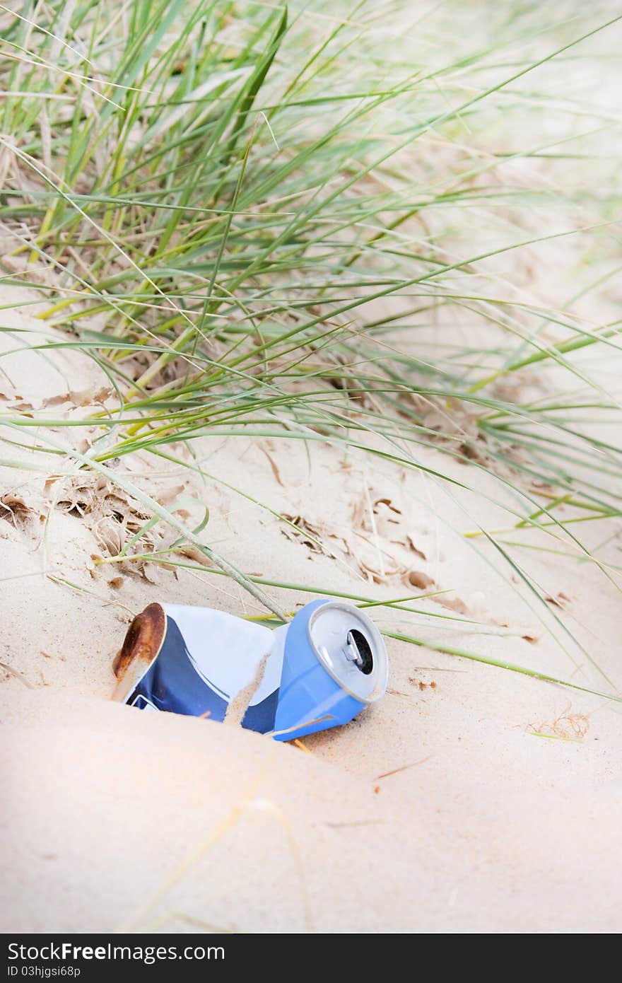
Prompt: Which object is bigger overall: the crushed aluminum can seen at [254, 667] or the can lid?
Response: The crushed aluminum can

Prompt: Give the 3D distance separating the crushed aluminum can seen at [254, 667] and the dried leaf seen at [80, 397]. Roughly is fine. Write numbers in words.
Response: Nine inches

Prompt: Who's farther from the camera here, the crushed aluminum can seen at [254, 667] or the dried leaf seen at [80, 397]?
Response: The dried leaf

